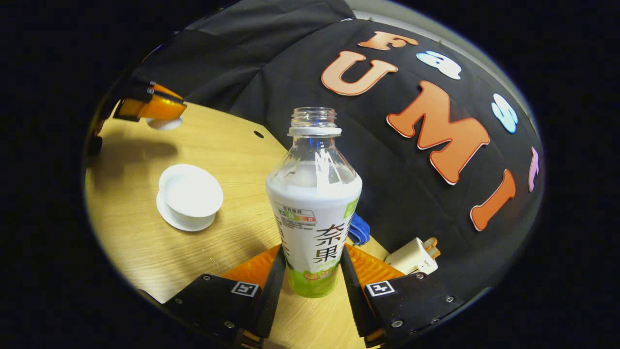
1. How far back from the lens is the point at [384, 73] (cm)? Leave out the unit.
41.3
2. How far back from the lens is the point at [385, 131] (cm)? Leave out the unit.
46.4
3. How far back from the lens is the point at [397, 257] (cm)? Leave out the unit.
36.0
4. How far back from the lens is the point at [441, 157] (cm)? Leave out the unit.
36.6
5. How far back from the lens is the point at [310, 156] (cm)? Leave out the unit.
8.0
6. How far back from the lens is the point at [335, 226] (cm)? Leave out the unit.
8.2
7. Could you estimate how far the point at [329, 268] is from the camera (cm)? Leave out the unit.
10.5
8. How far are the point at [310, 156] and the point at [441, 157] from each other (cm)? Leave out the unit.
51.3
